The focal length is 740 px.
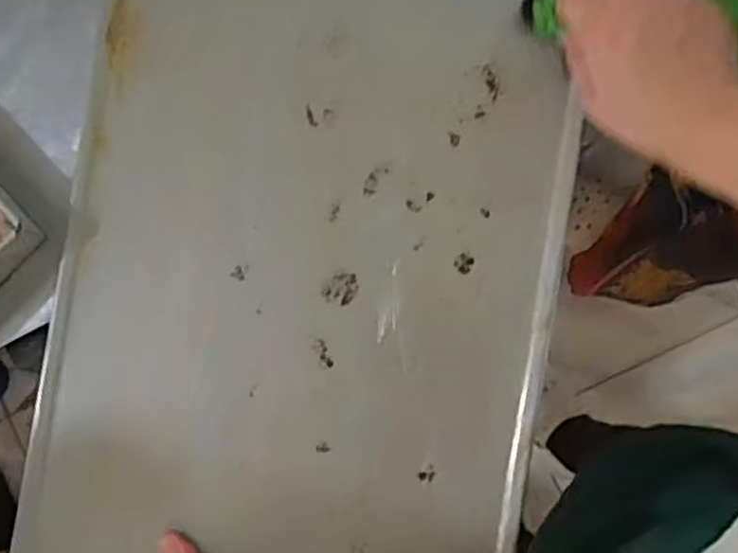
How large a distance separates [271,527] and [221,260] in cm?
18.1

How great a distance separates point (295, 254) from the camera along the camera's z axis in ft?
1.620

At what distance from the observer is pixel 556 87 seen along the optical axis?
49.1cm

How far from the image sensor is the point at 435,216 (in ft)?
1.620

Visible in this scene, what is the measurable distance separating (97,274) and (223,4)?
201mm

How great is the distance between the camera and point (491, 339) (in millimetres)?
485

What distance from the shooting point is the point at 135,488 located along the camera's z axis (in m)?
0.471

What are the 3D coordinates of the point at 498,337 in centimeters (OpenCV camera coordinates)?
(8.1, 4.0, 48.5)

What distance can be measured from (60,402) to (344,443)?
0.640 ft

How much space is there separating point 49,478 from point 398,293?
0.869ft

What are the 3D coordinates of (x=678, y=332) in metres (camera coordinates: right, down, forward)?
(0.495, 0.095, 1.254)

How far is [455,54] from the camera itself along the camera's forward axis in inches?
19.73

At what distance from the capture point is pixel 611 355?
1.259 m

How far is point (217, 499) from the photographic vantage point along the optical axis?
47.5 cm

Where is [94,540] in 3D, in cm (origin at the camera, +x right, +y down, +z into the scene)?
(-18.3, 17.6, 46.6)

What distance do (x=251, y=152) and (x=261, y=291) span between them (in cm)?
9.4

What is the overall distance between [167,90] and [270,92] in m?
0.071

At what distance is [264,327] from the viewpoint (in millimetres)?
491
